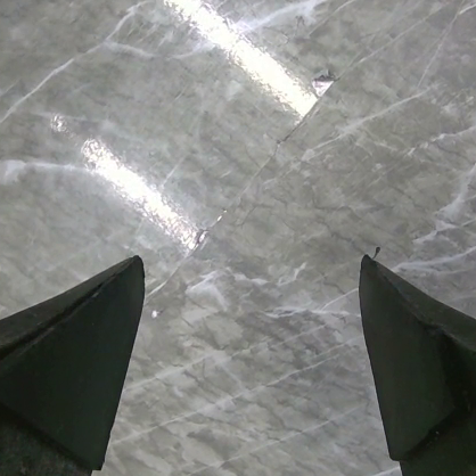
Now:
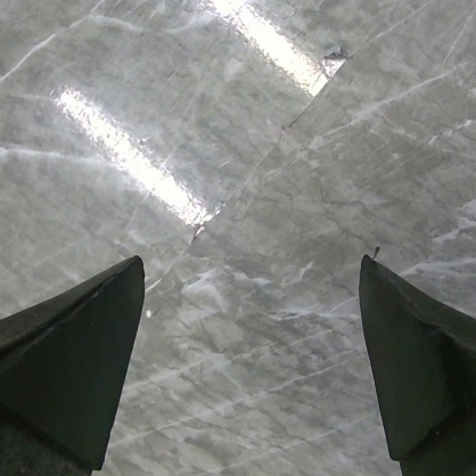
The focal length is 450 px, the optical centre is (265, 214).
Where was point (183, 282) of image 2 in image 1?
[187, 284]
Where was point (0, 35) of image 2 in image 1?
[23, 60]
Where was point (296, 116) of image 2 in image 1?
[290, 131]
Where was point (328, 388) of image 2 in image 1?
[321, 381]
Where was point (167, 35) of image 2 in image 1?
[175, 60]
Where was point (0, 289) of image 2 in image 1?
[15, 293]
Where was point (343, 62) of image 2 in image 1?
[331, 83]
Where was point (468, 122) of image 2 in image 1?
[442, 135]
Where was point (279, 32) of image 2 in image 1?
[274, 57]
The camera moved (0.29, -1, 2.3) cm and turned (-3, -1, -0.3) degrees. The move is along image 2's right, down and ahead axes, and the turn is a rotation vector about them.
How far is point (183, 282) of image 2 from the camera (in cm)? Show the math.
Match in image 1: (187, 284)
Lens distortion: small
Without the rotation = (187, 284) rotated by (3, 1, 0.3) degrees = (195, 259)
Parallax in y = 259 - 282 = -23 px
Pixels from centre = 259 - 214 = 45 px
Depth = (focal length × move down - pixels from centre × move ahead) / parallax = (450 × (-1) - 45 × 2.3) / (-23) = (-450 - 103.5) / (-23) = -553.5 / (-23) = 24.1 cm
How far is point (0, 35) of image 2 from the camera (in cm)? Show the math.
Match in image 1: (23, 60)
Lens distortion: small
Without the rotation = (23, 60) rotated by (3, 1, 0.3) degrees = (29, 33)
Parallax in x = 29 - 0 = 29 px
Pixels from centre = 29 - 265 = -236 px
Depth = (focal length × move right - pixels from centre × move ahead) / parallax = (450 × 0.29 - (-236) × 2.3) / 29 = (130.5 - (-542.8)) / 29 = 673.3 / 29 = 23.2 cm
